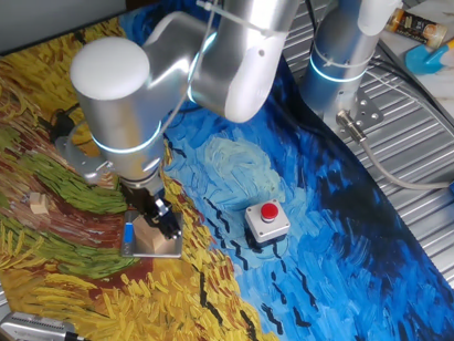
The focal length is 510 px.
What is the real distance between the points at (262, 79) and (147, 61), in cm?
14.5
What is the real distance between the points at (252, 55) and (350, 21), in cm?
41.6
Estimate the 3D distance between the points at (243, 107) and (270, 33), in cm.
9.5
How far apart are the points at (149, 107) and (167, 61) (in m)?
0.063
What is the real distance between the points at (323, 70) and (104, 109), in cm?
61.0
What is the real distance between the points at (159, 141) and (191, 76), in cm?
11.8
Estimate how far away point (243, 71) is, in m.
0.627
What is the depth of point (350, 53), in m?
1.008
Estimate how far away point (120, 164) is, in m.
0.727
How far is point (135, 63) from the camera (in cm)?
58.2
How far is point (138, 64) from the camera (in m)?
0.588
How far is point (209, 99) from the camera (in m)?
0.660
